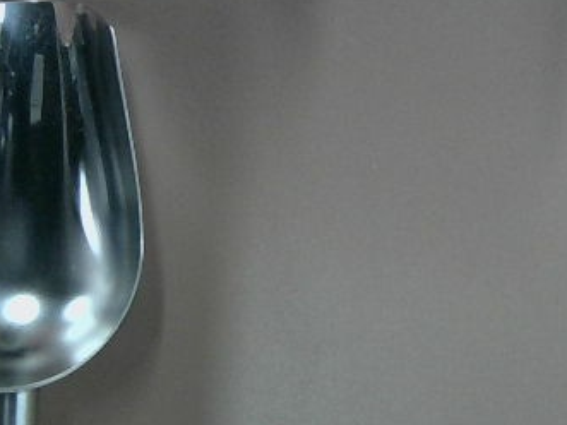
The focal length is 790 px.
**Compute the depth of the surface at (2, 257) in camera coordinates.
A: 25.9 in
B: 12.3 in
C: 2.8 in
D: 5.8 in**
B

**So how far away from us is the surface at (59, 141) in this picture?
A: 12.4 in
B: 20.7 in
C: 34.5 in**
A

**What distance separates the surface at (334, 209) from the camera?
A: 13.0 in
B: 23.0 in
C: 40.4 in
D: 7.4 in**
A

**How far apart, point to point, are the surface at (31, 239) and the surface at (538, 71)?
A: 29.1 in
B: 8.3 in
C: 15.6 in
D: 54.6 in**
B

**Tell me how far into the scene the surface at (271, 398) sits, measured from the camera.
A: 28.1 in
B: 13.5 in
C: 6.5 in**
B

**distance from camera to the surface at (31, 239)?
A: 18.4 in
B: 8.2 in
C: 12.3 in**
C

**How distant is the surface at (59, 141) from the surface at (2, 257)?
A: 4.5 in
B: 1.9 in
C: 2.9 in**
B

